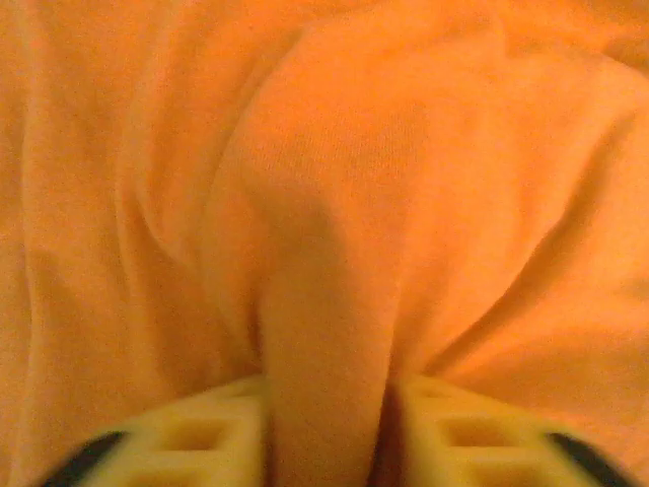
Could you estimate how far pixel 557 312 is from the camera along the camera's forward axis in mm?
88

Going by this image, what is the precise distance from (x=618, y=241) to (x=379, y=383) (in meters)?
0.065

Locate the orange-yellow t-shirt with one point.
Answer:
(335, 264)

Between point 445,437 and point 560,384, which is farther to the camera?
point 560,384

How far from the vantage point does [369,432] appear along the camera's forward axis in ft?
0.236

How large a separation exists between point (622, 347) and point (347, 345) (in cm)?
6.6

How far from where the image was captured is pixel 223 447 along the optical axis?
0.197 feet

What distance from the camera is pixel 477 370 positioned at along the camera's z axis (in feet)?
0.292

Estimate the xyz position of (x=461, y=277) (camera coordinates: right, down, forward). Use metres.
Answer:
(0.027, 0.007, 0.081)

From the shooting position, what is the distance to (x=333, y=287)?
71 millimetres

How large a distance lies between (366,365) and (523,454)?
27 mm

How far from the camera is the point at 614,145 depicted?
0.309 ft

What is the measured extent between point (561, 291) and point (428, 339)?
1.30 inches

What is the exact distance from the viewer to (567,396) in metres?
0.089

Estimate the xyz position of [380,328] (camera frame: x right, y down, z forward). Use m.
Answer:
(0.009, 0.015, 0.071)

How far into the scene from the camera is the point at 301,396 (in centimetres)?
7.1

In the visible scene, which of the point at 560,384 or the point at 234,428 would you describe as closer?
the point at 234,428
